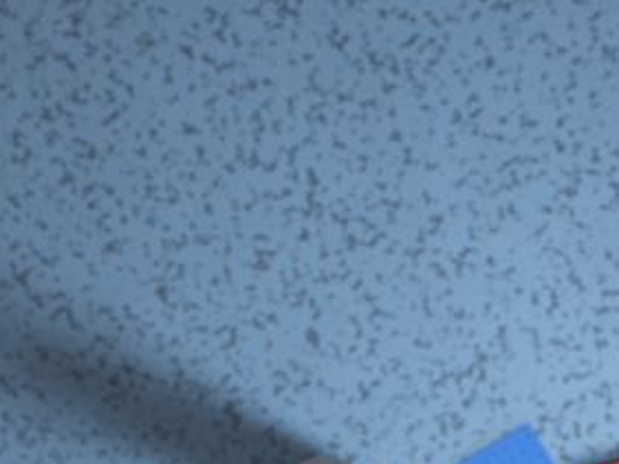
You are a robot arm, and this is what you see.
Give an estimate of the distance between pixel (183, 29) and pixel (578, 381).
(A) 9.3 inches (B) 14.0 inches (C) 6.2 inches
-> (B) 14.0 inches
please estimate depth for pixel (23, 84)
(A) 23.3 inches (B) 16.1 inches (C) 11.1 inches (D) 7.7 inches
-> (A) 23.3 inches
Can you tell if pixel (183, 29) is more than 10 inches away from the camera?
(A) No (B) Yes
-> (B) Yes
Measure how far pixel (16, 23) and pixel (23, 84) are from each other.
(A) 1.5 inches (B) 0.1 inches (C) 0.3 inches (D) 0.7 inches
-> (A) 1.5 inches
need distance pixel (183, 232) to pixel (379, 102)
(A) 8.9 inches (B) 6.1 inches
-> (B) 6.1 inches
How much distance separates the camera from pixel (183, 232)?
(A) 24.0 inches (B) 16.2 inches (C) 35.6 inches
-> (A) 24.0 inches
